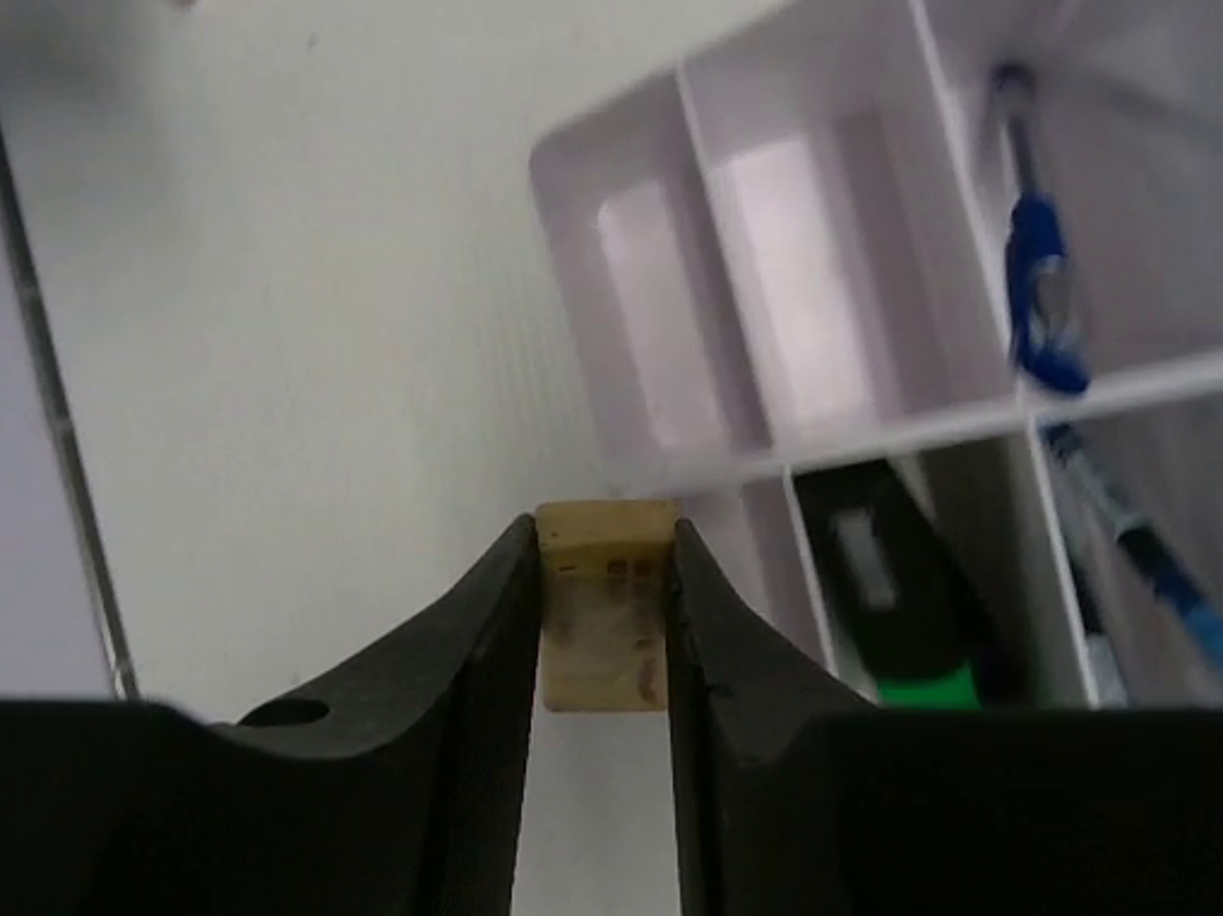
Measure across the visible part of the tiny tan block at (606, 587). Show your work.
True size ~ 3.3 cm
Opposite edges: (606, 501), (606, 710)
Apparent size = 710 - 501 = 209 px
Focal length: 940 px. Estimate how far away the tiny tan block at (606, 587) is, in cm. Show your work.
Depth = focal length * true size / apparent size = 940 * 3.3 / 209 = 14.8 cm
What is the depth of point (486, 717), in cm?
9.8
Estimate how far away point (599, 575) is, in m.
0.139
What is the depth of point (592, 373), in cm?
31.1
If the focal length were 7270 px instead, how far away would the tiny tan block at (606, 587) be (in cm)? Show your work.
Depth = focal length * true size / apparent size = 7270 * 3.3 / 209 = 114.8 cm
